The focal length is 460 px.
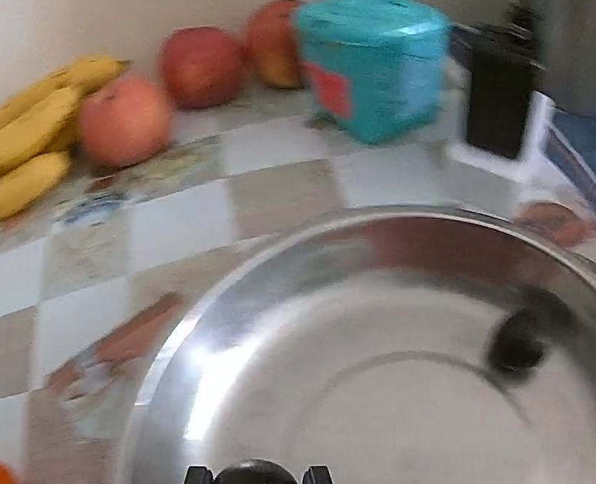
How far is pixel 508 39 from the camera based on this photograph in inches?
7.64

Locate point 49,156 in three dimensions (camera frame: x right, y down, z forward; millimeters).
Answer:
(-191, -79, 319)

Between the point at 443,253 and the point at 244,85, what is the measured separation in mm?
259

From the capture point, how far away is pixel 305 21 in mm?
267

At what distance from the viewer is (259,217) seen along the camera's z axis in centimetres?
26.5

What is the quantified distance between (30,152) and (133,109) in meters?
0.095

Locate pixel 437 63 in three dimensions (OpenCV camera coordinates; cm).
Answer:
(9.1, -12.1, 27.4)

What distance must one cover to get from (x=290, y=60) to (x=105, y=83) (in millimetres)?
151

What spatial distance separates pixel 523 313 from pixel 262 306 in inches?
4.62

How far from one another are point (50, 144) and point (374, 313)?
11.27 inches

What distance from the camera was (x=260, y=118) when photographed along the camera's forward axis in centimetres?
34.2

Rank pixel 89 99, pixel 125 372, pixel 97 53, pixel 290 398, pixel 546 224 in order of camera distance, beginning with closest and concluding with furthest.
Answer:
pixel 290 398 → pixel 125 372 → pixel 546 224 → pixel 89 99 → pixel 97 53

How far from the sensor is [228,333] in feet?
0.641

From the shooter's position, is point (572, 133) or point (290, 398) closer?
point (290, 398)

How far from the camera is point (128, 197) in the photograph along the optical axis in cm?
30.1

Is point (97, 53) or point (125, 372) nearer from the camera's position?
point (125, 372)

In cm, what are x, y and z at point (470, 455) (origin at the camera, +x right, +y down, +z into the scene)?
(7.3, 8.2, 16.1)

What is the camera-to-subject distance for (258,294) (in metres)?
0.203

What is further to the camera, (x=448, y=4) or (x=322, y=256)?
(x=448, y=4)

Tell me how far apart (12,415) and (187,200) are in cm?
17.0

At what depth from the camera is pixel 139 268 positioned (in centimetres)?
25.3

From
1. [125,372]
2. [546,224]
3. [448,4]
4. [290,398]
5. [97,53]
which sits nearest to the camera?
[290,398]

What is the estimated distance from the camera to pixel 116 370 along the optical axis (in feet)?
0.690
